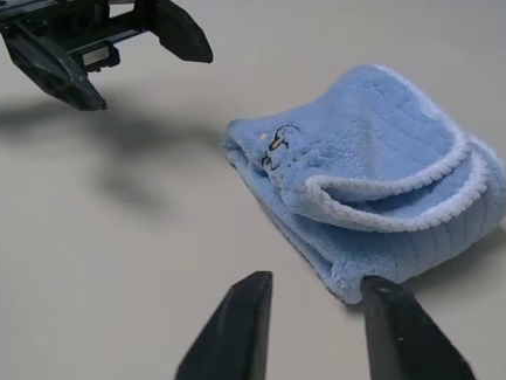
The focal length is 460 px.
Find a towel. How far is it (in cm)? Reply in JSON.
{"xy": [374, 184], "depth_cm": 22.5}
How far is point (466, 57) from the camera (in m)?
0.484
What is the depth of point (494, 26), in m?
0.558
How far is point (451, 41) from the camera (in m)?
0.516
